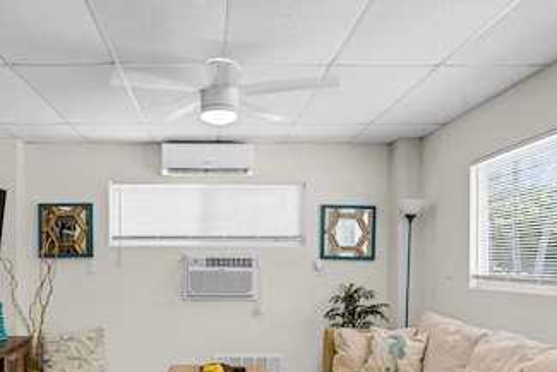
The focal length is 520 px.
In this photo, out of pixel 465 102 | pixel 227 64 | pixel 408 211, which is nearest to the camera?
pixel 227 64

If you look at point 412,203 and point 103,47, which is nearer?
point 103,47

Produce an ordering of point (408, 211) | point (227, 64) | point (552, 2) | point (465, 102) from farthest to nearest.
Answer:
point (408, 211)
point (465, 102)
point (227, 64)
point (552, 2)

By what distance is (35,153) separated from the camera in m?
4.96

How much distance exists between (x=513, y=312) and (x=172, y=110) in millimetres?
2786

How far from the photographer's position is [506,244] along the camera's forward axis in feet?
12.7

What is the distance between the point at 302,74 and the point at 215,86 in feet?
1.79

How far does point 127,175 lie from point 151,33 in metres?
2.55

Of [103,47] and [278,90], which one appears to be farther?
[278,90]

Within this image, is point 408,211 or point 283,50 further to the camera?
point 408,211

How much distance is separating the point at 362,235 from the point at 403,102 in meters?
1.61

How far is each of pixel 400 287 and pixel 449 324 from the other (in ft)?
3.45

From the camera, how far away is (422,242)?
16.3 feet

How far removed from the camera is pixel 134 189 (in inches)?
198

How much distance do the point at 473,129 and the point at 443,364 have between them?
179 centimetres

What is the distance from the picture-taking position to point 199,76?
10.8 feet

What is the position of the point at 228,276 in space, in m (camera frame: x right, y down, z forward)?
(-0.49, 0.89, 4.92)

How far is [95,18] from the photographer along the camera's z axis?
2.52 m

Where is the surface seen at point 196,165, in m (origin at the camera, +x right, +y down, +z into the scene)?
(-0.79, -0.18, 4.88)

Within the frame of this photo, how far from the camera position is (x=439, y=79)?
3.56m

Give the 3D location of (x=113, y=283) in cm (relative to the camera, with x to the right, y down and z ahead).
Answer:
(-161, 96, 485)

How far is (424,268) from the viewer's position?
4.92 metres

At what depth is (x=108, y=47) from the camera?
2.85 meters
